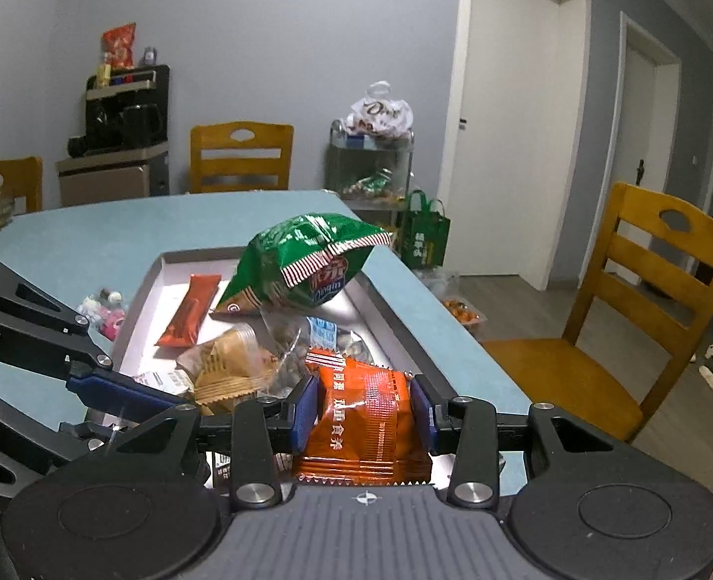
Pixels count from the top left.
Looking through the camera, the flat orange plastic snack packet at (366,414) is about 11.9 cm away.
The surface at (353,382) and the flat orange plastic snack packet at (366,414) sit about 1.3 cm from each other.
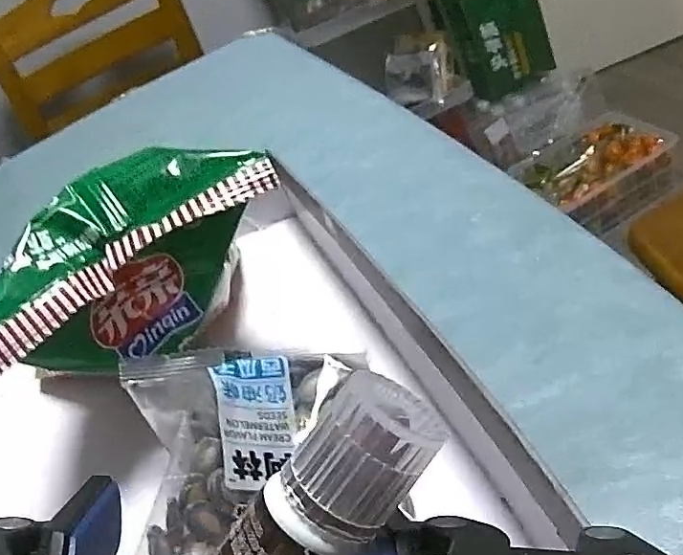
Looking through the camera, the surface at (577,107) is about 168.3 cm away.
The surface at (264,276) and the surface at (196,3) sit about 142.8 cm from each other.
